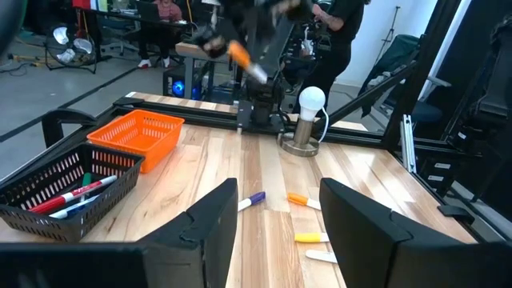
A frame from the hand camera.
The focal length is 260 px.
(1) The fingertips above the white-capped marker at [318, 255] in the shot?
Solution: yes
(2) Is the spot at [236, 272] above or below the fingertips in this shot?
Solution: below
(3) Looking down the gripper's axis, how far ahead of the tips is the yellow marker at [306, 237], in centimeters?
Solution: 21.2 cm
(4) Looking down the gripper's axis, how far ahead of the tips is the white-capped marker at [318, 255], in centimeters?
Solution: 18.4 cm
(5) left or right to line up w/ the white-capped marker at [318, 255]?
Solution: right
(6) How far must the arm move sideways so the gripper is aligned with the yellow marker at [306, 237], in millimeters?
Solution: right 60 mm
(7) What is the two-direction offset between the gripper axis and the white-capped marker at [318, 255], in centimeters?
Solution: right 7.2 cm; down 20.4 cm
